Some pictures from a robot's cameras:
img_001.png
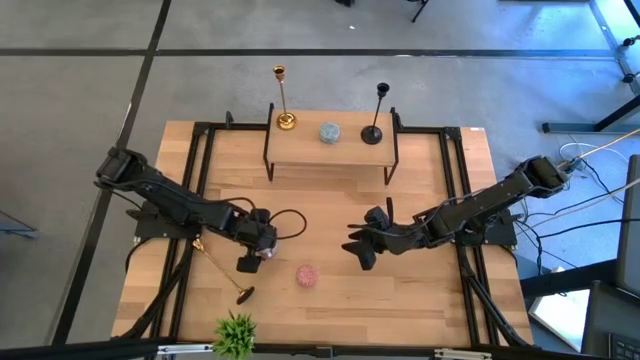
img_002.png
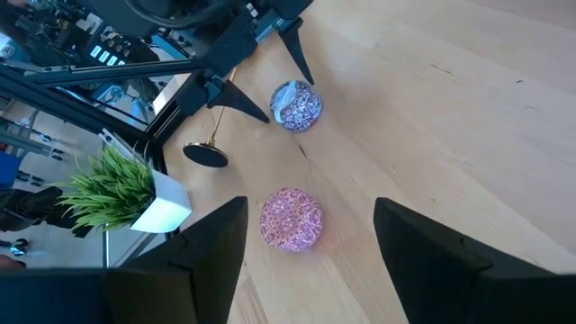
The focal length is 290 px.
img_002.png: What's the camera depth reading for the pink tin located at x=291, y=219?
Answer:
around 283 mm
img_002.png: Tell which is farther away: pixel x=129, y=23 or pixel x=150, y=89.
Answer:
pixel x=150, y=89
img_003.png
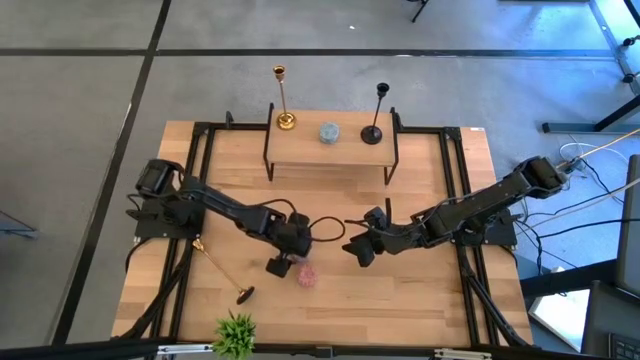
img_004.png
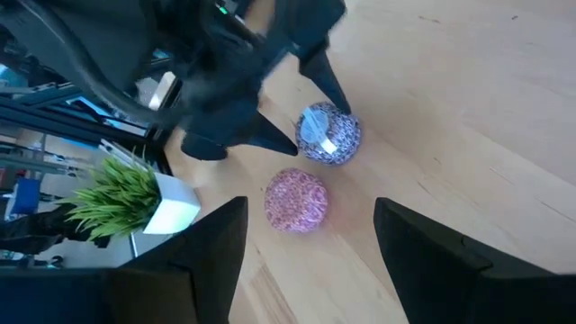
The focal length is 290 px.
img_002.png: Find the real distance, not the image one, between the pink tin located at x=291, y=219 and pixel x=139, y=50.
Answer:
around 1830 mm
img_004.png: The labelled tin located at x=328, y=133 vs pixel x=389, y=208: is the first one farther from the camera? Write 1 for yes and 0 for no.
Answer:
1
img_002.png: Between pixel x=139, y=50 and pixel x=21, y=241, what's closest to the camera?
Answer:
pixel x=139, y=50
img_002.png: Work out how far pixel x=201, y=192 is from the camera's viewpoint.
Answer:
around 456 mm
